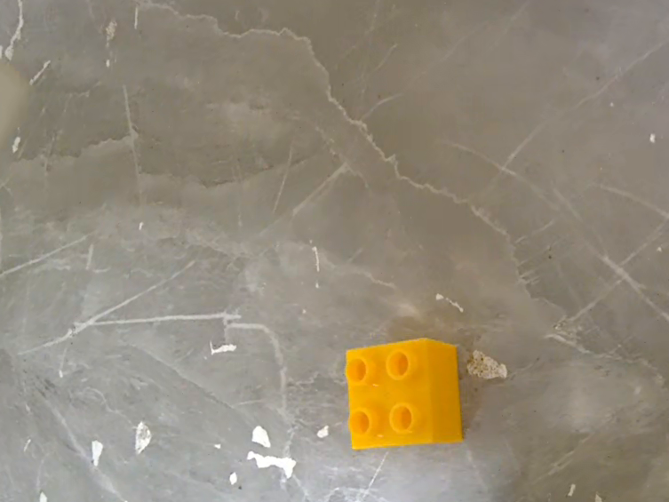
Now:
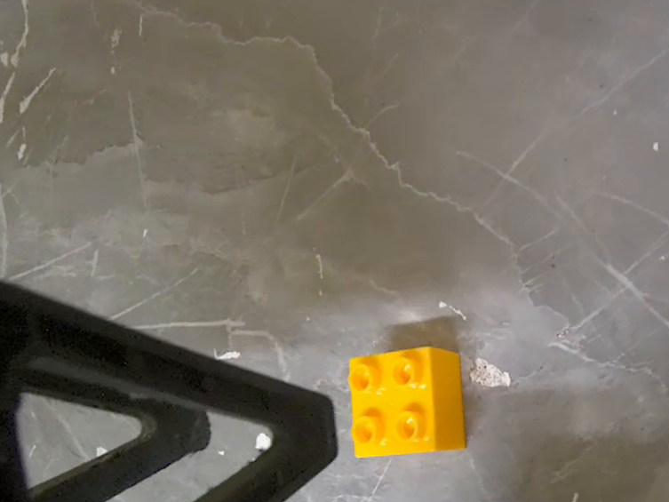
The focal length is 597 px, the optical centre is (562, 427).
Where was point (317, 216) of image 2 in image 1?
[314, 208]
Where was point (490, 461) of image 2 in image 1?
[487, 453]
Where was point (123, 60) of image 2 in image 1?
[118, 53]
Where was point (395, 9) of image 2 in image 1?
[392, 1]
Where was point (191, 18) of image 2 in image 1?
[187, 10]
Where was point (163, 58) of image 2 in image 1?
[158, 50]
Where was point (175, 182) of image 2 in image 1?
[171, 175]
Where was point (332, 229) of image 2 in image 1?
[329, 222]
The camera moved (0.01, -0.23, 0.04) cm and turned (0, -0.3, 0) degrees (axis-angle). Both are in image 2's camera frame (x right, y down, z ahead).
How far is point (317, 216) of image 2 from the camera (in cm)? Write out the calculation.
In image 1: (314, 208)
Lens distortion: small, but non-square pixels can throw off triangulation
Estimated depth ≈ 20.7 cm
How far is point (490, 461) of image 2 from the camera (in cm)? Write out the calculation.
In image 1: (487, 453)
Lens distortion: small
Corrected for the turn = (487, 453) rotated by (0, 0.3, 0) degrees = (490, 453)
Disparity in y = 453 − 461 = -8 px, too small to triangulate
Estimated depth ≈ 18.8 cm
